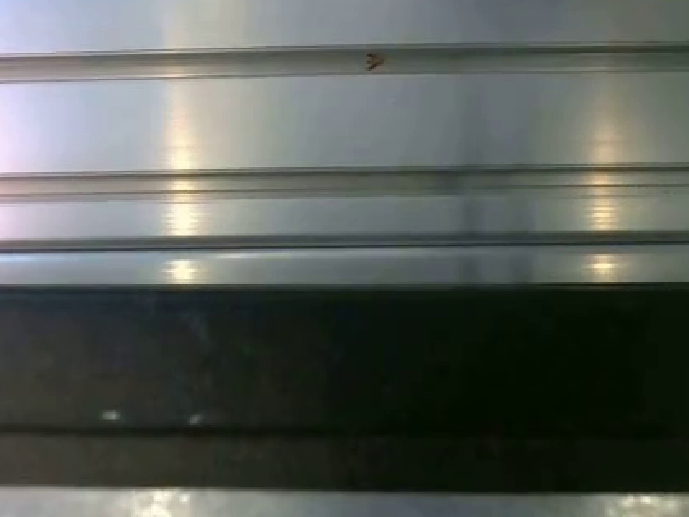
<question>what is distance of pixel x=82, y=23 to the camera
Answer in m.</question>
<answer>0.217 m</answer>
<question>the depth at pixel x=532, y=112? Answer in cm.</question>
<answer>21.7 cm</answer>
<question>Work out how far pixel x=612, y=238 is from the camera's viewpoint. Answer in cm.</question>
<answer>21.8 cm</answer>
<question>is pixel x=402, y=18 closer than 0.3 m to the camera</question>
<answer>Yep</answer>
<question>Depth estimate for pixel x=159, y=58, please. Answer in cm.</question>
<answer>21.7 cm</answer>
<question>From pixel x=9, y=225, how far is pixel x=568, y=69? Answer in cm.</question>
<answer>19.4 cm</answer>
